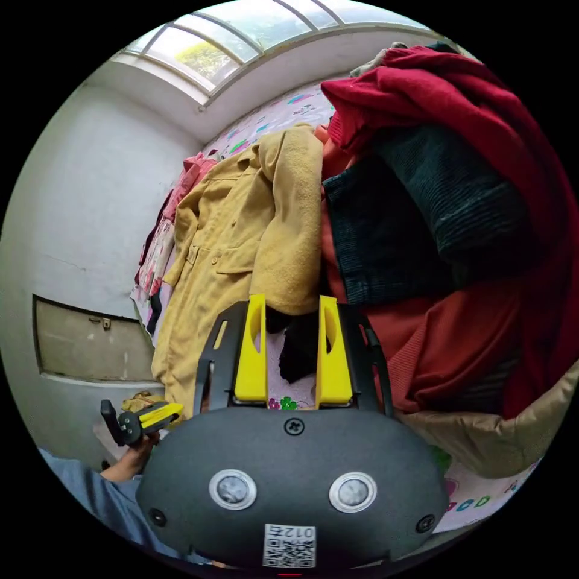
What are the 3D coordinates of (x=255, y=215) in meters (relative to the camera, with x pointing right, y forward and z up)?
(-0.085, 0.401, 0.198)

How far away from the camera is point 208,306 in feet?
1.487

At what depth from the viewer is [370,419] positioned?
1.73 inches

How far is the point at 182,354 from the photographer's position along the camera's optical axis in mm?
500

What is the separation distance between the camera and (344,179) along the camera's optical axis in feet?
0.597

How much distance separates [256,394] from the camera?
5.9 cm

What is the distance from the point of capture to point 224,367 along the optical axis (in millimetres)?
67

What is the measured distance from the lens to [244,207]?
413mm

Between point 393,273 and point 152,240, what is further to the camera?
point 152,240

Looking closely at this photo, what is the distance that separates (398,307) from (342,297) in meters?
0.065

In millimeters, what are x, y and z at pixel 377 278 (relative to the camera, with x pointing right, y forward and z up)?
(93, 162, 16)

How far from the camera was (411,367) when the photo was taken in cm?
12.4

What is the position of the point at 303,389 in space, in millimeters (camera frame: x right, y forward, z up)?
(28, 301, -188)

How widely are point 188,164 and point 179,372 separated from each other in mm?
951

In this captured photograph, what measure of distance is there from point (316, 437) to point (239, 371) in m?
0.041

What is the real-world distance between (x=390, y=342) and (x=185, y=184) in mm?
985

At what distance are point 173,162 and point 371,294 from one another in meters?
2.858

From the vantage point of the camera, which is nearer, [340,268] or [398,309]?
[398,309]

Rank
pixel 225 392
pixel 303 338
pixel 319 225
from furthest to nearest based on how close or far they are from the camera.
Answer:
pixel 303 338
pixel 319 225
pixel 225 392

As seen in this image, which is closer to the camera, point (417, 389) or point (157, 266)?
point (417, 389)

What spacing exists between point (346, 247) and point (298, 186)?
0.366ft

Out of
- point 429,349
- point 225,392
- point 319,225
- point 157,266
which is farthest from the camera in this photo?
point 157,266

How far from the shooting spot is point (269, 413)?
4.7cm
